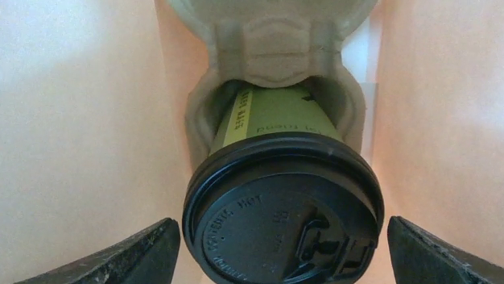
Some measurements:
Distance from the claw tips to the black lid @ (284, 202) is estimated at 0.032 meters.
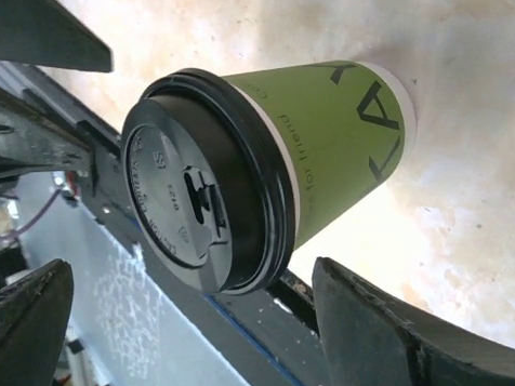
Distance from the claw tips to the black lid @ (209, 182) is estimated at 0.027 meters.
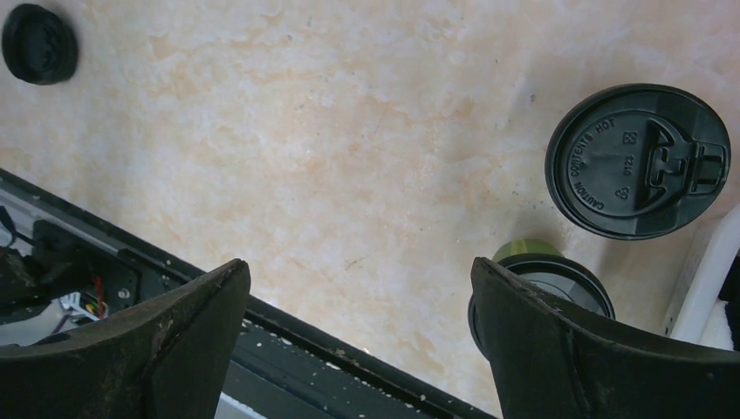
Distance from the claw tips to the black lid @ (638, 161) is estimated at 0.170 meters.
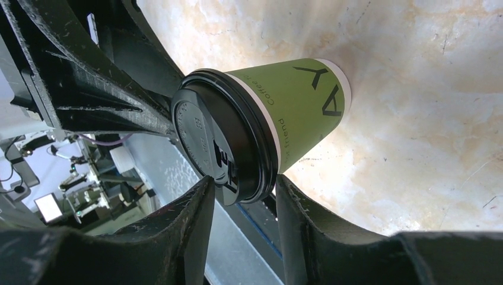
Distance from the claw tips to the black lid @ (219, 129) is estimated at 0.035 meters.
